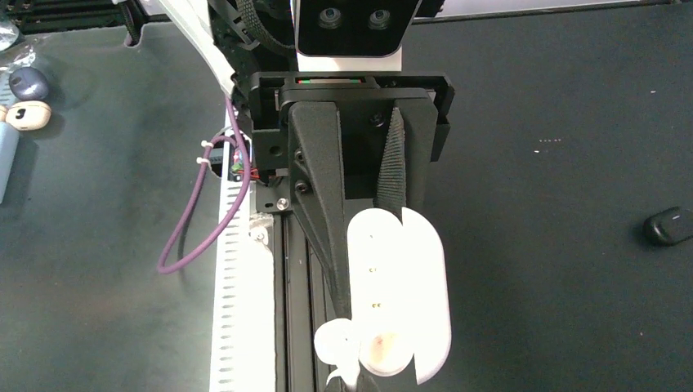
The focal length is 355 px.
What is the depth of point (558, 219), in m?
0.445
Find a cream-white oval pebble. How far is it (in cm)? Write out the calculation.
Position in the image: (28, 116)
Edge pixels: (27, 100), (27, 131)
Size in pixels = 131 - 100 = 31 px
Physical size: about 4.6 cm
Distance = focal length * physical size / size in pixels = 355 * 4.6 / 31 = 52.7 cm
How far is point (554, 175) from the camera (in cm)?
47.3
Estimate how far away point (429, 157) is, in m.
0.159
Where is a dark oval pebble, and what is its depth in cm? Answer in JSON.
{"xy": [28, 82], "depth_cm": 53.3}
